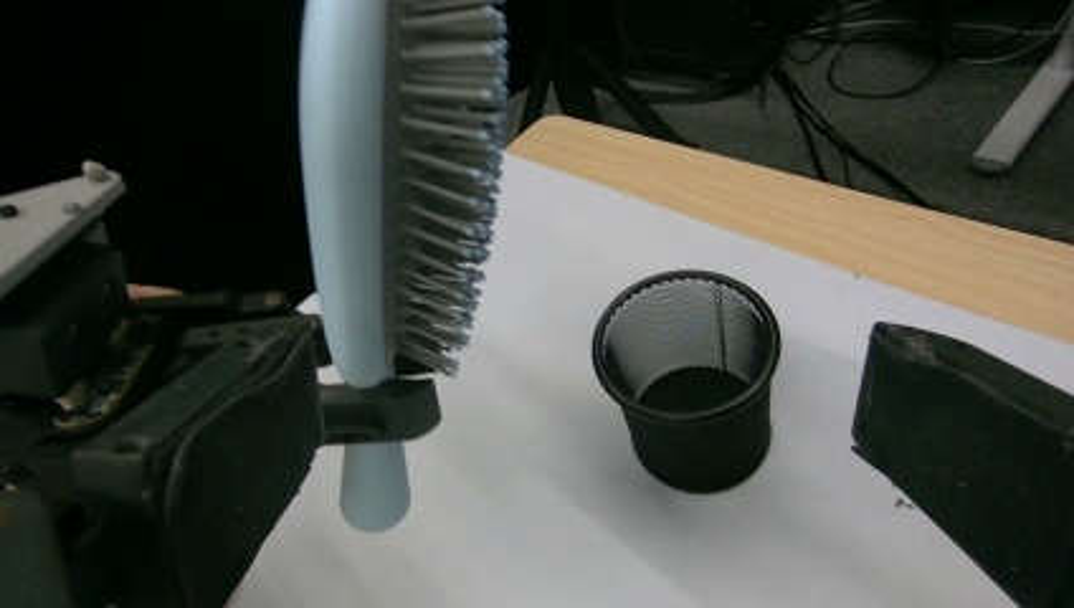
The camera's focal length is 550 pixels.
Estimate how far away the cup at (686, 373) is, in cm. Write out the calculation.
Actual size ~ 12.4 cm
Endpoints: (686, 272), (686, 490)
Size in pixels = 490 - 272 = 218 px
Distance = focal length * actual size / size in pixels = 550 * 12.4 / 218 = 31.3 cm
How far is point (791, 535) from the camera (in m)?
0.290
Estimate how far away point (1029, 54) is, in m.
1.345
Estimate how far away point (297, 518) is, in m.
0.387
